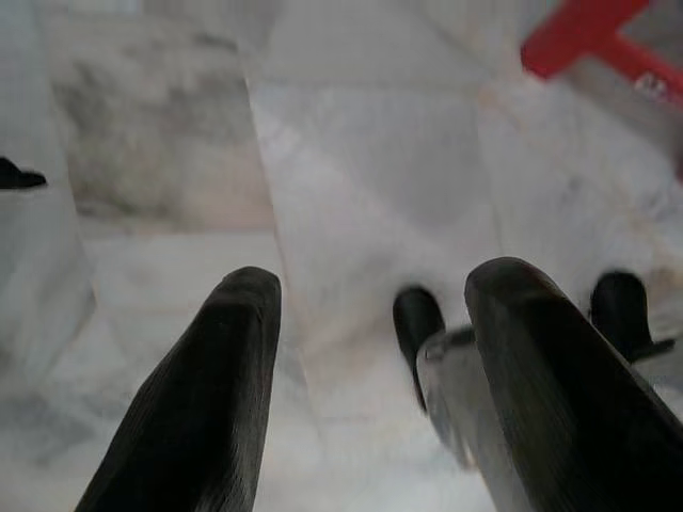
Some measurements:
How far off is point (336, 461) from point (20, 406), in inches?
Best guess: 20.8in.

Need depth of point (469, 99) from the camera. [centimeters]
I'd estimate 64.6cm.

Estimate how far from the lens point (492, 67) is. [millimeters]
Maybe 642mm.

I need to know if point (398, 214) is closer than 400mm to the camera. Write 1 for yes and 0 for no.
0

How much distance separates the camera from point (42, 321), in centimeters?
I'd estimate 70.1cm.

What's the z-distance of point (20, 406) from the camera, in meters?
0.708m, roughly.

